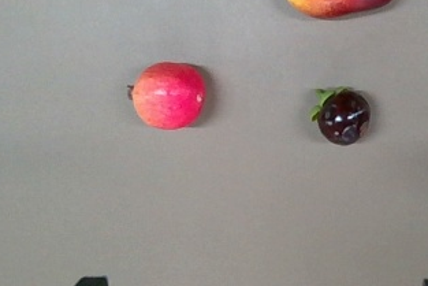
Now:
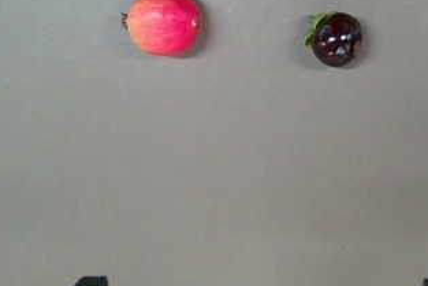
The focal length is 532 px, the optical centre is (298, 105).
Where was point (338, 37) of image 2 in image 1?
[345, 117]
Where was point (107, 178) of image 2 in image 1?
[112, 243]
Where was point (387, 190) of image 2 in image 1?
[393, 266]
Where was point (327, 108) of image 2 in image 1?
[333, 182]
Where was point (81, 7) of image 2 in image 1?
[88, 74]
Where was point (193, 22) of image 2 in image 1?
[198, 97]
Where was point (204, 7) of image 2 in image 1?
[210, 77]
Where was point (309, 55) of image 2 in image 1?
[316, 130]
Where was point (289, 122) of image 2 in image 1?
[294, 194]
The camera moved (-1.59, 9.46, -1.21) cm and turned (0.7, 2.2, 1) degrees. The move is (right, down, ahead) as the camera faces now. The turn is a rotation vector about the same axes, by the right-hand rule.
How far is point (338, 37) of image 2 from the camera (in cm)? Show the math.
Same point in image 1: (345, 117)
Lens distortion: small
Corrected for the turn = (345, 117) rotated by (-0.7, -2.2, -1) degrees = (325, 123)
Shift in y = 123 - 37 = 86 px
Pixels from centre = 123 - 105 = 18 px
Depth = (focal length × move down - pixels from centre × move ahead) / shift = (532 × 9.46 - 18 × (-1.21)) / 86 = (5032.72 - (-21.78)) / 86 = 5054.5 / 86 = 58.8 cm
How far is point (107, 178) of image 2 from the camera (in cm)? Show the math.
Same point in image 1: (112, 243)
Lens distortion: small
Corrected for the turn = (112, 243) rotated by (-0.7, -2.2, -1) degrees = (91, 255)
Shift in y = 255 - 178 = 77 px
Pixels from centre = 255 - 105 = 150 px
Depth = (focal length × move down - pixels from centre × move ahead) / shift = (532 × 9.46 - 150 × (-1.21)) / 77 = (5032.72 - (-181.5)) / 77 = 5214.22 / 77 = 67.7 cm
